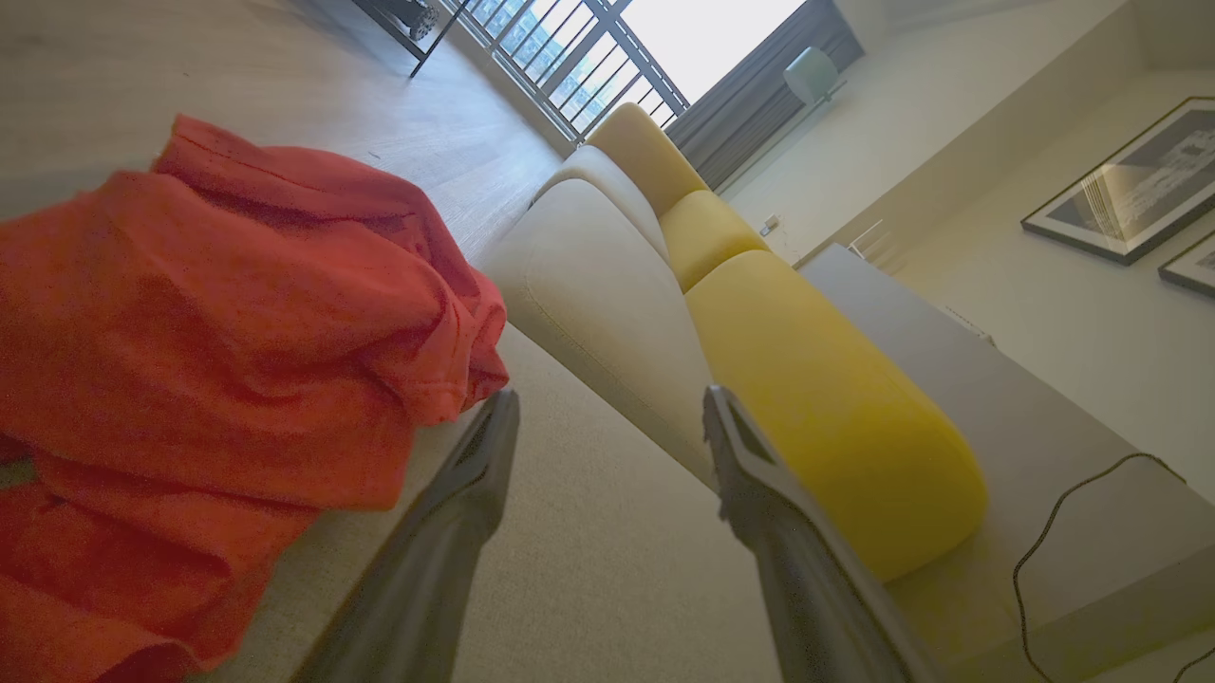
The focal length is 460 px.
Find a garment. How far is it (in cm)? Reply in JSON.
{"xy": [209, 332], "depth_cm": 13.8}
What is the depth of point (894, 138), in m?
2.065
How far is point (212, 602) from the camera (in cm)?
14.1
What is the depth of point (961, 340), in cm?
114.2
